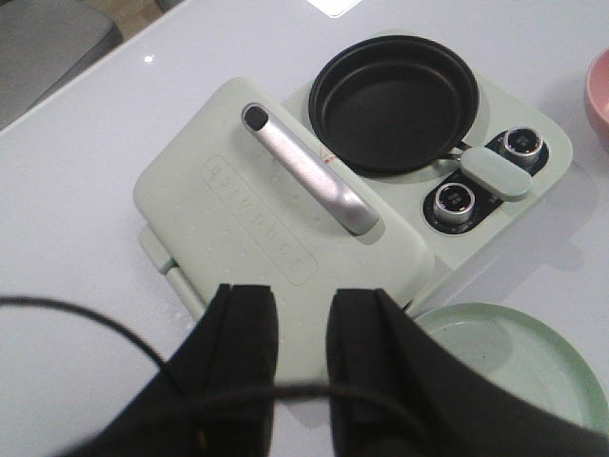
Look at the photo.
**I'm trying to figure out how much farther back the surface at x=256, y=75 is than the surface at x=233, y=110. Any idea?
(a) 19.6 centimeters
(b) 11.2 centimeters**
(a)

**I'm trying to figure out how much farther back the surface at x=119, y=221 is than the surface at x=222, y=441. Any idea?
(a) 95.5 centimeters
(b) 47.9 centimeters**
(b)

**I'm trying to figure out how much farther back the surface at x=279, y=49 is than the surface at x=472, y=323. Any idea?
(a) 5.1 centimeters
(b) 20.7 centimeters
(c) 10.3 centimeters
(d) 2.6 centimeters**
(b)

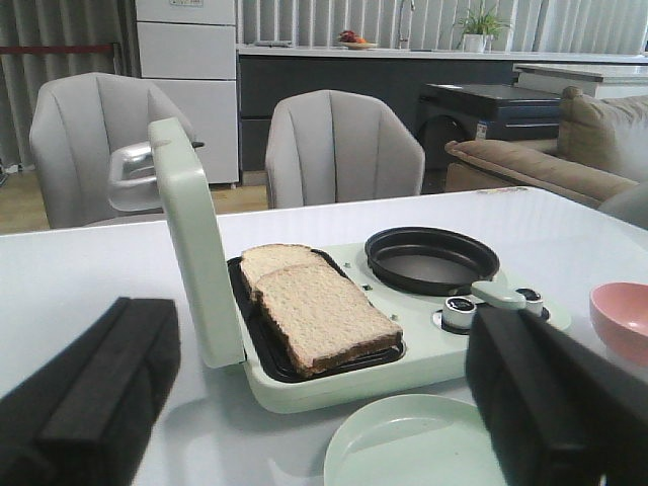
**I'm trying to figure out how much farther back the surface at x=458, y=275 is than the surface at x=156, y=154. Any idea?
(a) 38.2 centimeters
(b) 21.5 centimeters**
(b)

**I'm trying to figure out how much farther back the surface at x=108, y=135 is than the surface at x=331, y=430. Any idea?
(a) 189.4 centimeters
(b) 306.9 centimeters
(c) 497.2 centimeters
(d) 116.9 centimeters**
(d)

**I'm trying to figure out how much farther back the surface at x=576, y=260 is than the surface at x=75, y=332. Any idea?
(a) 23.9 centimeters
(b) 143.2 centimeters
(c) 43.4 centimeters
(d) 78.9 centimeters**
(a)

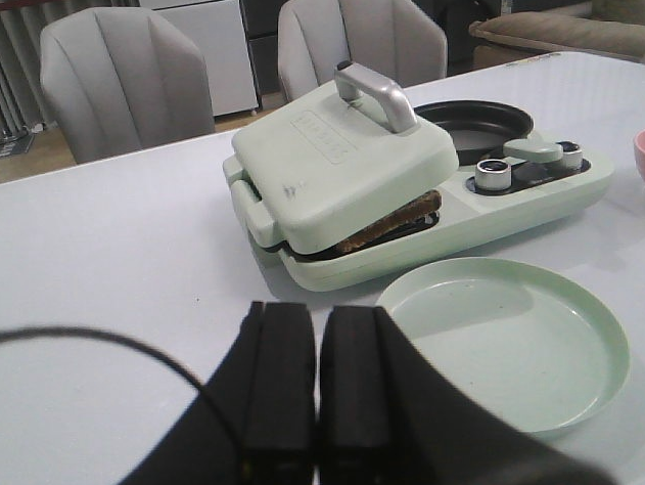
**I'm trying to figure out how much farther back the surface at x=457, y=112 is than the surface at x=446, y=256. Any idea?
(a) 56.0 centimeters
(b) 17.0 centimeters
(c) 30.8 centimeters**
(b)

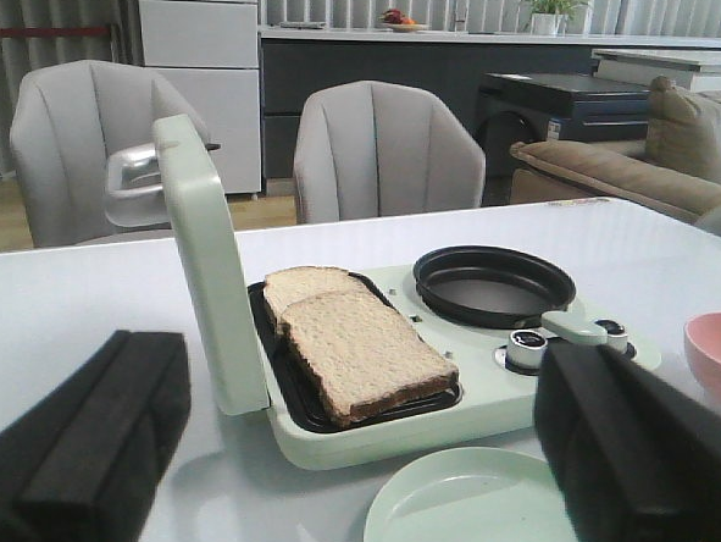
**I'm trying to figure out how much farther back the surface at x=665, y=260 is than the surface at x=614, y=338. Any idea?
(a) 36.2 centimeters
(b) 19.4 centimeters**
(a)

